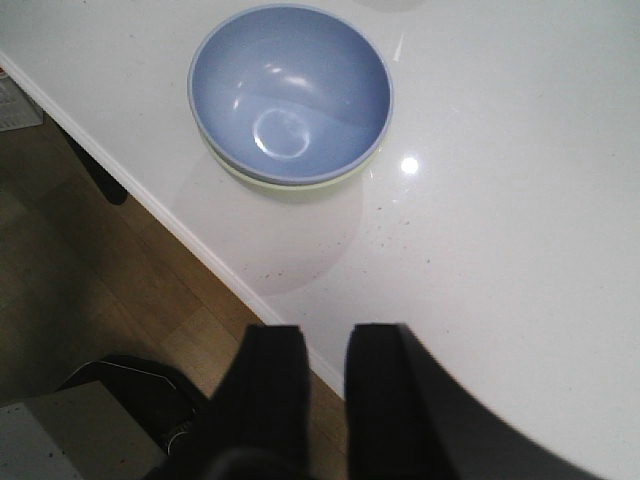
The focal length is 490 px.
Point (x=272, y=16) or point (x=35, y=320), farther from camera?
point (x=35, y=320)
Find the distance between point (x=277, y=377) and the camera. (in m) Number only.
0.088
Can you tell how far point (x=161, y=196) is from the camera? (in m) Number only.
0.370
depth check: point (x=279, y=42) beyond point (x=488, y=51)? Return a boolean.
false
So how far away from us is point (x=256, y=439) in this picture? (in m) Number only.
0.073
